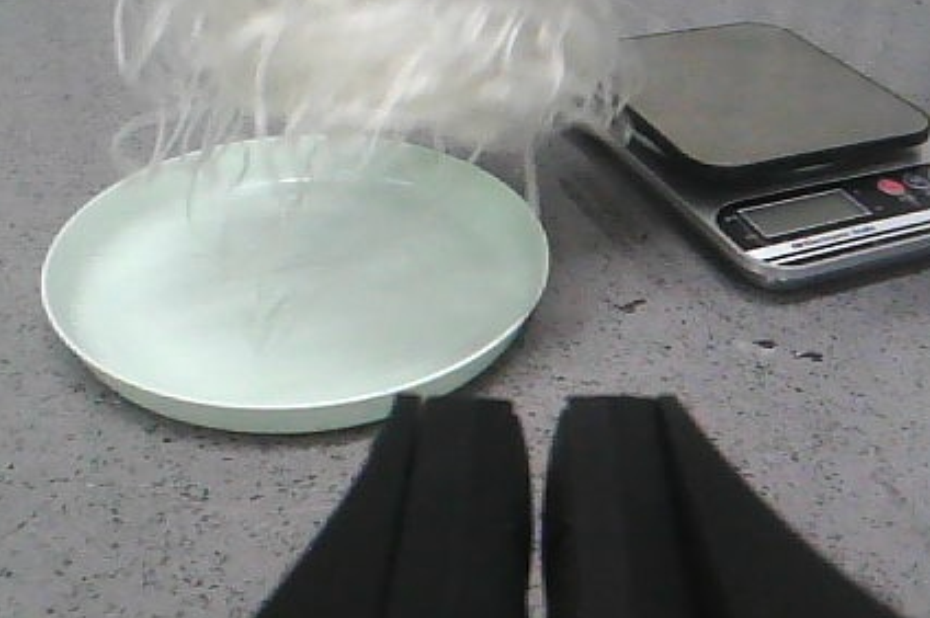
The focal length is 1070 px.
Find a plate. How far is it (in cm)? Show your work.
Location: (270, 285)
Edge pixels: (42, 285), (542, 285)
Span in pixels = 542 − 42 = 500 px
Actual span ≈ 17.6 cm
Distance = focal length × actual span ÷ span in pixels = 1070 × 17.6 ÷ 500 = 37.7 cm
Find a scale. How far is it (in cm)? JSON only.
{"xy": [808, 172], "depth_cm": 47.3}
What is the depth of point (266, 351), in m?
0.380
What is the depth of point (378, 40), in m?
0.321
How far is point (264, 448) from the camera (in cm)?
34.3
